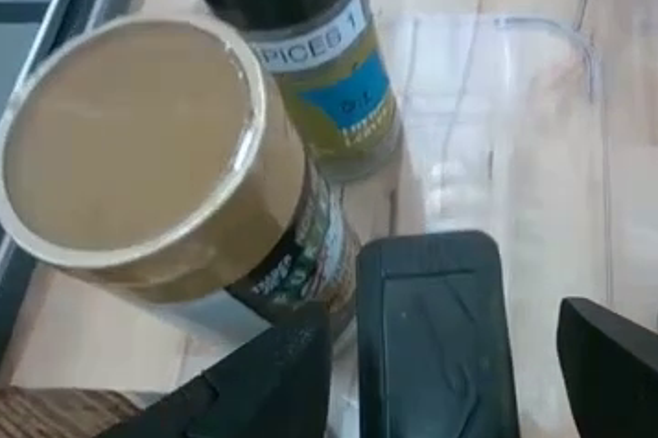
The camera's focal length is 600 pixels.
Hey, the place where the dark spice bottle at (290, 23) is: how would the small dark box at (437, 368) have to move to get there, in the camera's left/right, up/down and forward/back? (in m) Count right and down and forward as positive. Return JSON.

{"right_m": -0.04, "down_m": -0.08, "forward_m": 0.04}

Getting the dark spice bottle to the tan-lidded jar means moving it which way on screen, right or left? Return JSON.

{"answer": "left"}

Tell me whether the dark spice bottle needs to go down or up in the image to reach the tan-lidded jar. Return JSON.

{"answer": "down"}

